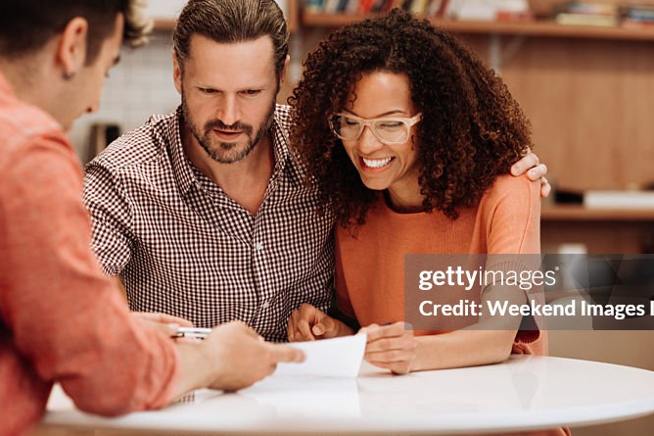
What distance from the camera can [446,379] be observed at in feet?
5.70

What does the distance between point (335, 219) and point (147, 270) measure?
1.38 ft

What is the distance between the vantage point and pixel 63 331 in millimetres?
1244

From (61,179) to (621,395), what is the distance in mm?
917

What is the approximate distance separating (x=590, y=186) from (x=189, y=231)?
11.0 ft

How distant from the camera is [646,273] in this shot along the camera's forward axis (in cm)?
481

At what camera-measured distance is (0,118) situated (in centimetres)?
123

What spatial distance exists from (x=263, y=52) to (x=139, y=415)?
943mm

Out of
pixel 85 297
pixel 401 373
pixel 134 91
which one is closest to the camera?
pixel 85 297

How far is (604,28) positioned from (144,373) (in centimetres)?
390

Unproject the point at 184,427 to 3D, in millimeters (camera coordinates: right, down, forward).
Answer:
(-188, 276, 1365)

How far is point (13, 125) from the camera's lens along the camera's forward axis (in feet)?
4.01

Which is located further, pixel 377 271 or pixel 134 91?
pixel 134 91

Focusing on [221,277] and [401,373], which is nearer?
[401,373]

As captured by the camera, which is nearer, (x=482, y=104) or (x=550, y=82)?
(x=482, y=104)

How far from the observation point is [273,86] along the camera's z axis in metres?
2.16

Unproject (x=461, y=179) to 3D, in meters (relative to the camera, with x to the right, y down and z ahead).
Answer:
(0.26, -0.08, 2.02)

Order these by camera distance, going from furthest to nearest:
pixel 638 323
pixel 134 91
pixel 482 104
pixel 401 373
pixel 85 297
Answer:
pixel 134 91, pixel 638 323, pixel 482 104, pixel 401 373, pixel 85 297

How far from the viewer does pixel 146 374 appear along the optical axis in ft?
4.48

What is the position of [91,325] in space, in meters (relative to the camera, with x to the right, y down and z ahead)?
(-0.29, 0.13, 1.26)

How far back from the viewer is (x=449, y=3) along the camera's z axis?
182 inches

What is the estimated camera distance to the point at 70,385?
51.0 inches

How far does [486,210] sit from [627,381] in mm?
436
